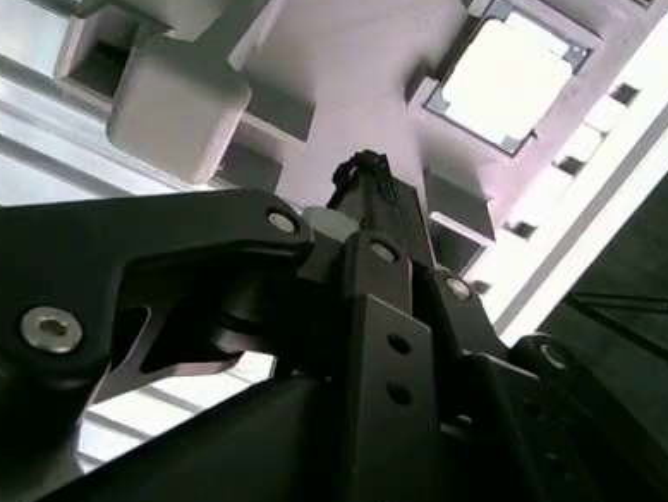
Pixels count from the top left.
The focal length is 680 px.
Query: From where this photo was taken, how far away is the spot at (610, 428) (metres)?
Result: 0.108 m
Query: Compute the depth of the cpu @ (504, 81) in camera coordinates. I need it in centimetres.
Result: 28.2 cm
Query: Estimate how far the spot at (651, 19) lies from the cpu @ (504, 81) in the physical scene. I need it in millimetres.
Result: 67 mm
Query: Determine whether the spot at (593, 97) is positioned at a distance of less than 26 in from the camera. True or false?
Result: true
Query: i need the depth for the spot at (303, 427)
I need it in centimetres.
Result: 8.3 cm
